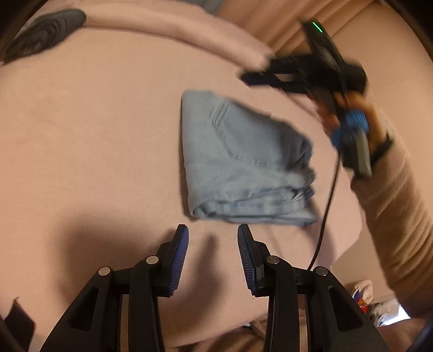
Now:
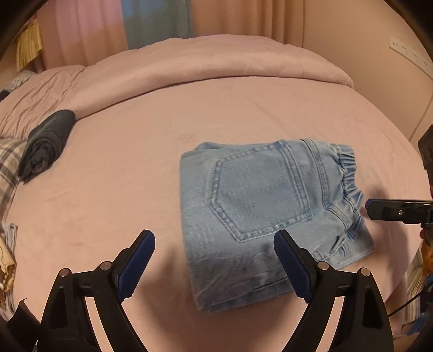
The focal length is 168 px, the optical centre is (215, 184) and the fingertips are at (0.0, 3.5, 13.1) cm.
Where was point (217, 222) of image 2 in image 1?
[218, 138]
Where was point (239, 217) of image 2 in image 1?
[234, 143]
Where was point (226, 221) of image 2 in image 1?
[224, 141]
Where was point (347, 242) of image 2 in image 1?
[303, 200]
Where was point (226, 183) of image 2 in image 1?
[229, 117]
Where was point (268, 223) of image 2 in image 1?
[254, 156]
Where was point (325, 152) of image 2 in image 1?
[296, 134]
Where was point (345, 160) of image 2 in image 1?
[306, 145]
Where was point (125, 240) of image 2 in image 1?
[112, 133]
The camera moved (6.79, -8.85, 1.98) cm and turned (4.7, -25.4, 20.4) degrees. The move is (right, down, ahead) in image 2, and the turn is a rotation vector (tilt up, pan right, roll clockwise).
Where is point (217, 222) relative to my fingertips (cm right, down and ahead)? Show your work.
Same point in image 1: (218, 138)
Lens distortion: small
Corrected for the turn = (218, 138) rotated by (-4.7, 25.4, -20.4) degrees = (280, 137)
Parallax in y = 137 - 222 = -85 px
Pixels from centre = 137 - 184 = -47 px
Depth = (focal length × move down - pixels from centre × move ahead) / parallax = (168 × (-8.85) - (-47) × 1.98) / (-85) = (-1486.8 - (-93.06)) / (-85) = -1393.74 / (-85) = 16.4 cm
Right of the camera = (x - centre x) × depth / focal length = (217 - 215) × 16.4 / 168 = 0.2 cm
Down from the camera = (y - centre y) × depth / focal length = (222 - 184) × 16.4 / 168 = 3.7 cm
Offset = (right, down, depth) - fingertips = (0.2, 3.7, 16.4) - (0.0, 3.5, 13.1) = (0.2, 0.2, 3.3) cm
If I closed now, would that point be between the fingertips? no
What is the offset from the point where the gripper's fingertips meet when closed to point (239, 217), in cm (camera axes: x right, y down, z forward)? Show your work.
Same point in image 1: (234, 143)
Lens distortion: small
Corrected for the turn = (234, 143) rotated by (-4.7, 25.4, -20.4) degrees = (300, 134)
Parallax in y = 134 - 217 = -83 px
Pixels from centre = 134 - 184 = -50 px
Depth = (focal length × move down - pixels from centre × move ahead) / parallax = (168 × (-8.85) - (-50) × 1.98) / (-83) = (-1486.8 - (-99)) / (-83) = -1387.8 / (-83) = 16.7 cm
Right of the camera = (x - centre x) × depth / focal length = (239 - 215) × 16.7 / 168 = 2.4 cm
Down from the camera = (y - centre y) × depth / focal length = (217 - 184) × 16.7 / 168 = 3.3 cm
Offset = (right, down, depth) - fingertips = (2.4, 3.3, 16.7) - (0.0, 3.5, 13.1) = (2.4, -0.2, 3.6) cm
If I closed now, would that point be between the fingertips? no
